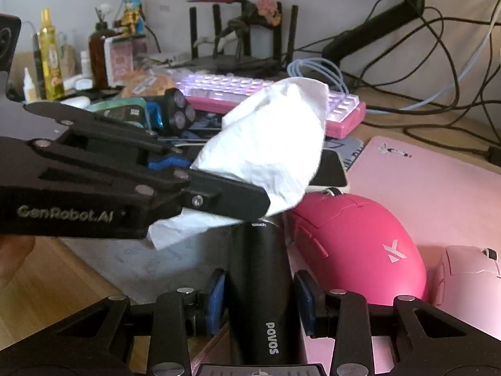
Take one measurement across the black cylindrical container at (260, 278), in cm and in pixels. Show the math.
Real size ≈ 2.5 cm
Edges: (226, 298), (292, 289)
Size in the image = √((292 - 226)² + (298 - 289)²) = 67 px
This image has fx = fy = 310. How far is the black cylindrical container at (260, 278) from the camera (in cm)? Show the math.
Distance from the camera = focal length · real size / size in the image = 310 · 2.5 / 67 = 11.6 cm
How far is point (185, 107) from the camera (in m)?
0.34
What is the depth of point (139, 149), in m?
0.15
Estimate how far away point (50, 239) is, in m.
0.20
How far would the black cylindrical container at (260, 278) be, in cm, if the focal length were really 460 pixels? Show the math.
Distance from the camera = focal length · real size / size in the image = 460 · 2.5 / 67 = 17.2 cm
